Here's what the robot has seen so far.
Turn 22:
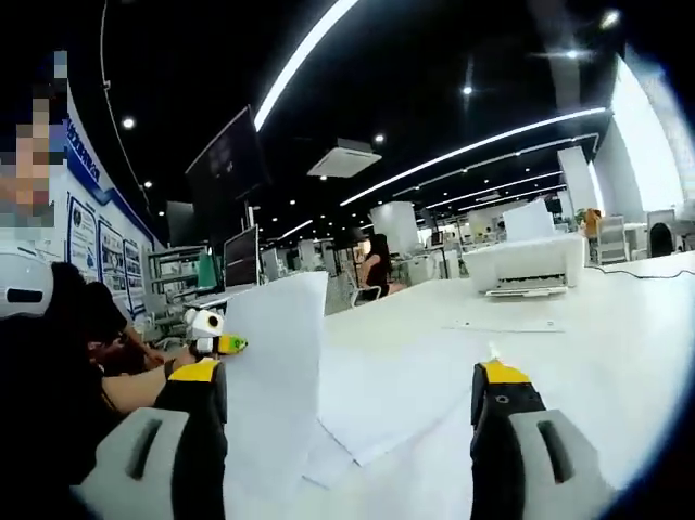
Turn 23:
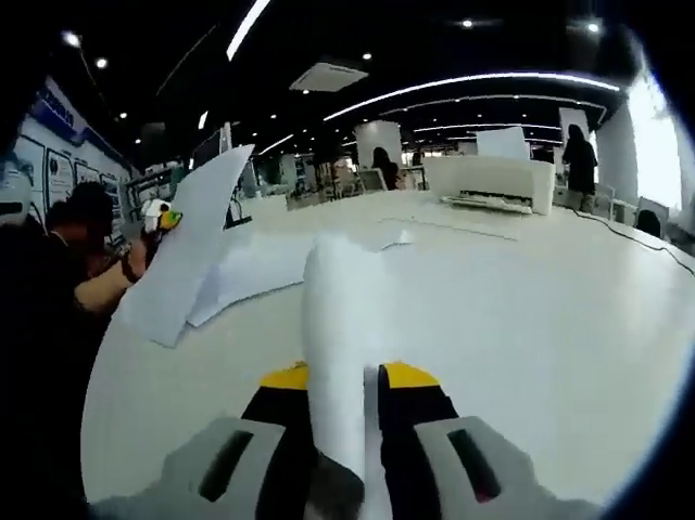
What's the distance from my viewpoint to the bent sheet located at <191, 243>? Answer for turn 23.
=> The camera is 0.243 m from the bent sheet located at <191, 243>.
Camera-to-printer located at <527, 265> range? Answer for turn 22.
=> Looks like 0.544 m.
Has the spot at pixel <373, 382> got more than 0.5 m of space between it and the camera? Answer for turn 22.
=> no
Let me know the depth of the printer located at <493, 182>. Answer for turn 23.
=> Roughly 0.543 m.
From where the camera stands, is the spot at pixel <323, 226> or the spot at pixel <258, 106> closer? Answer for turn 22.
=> The spot at pixel <258, 106>.
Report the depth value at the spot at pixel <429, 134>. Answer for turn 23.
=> Close to 5.005 m.
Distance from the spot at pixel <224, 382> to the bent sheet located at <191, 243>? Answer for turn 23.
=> About 0.202 m.
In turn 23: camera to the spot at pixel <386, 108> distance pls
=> Depth: 4.644 m.
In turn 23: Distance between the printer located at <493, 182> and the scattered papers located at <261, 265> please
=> Around 0.643 m.
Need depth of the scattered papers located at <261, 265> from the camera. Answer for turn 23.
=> It's 0.312 m away.
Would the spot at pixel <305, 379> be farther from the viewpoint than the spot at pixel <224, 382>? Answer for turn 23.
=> no
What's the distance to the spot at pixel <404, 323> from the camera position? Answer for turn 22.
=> Close to 0.580 m.
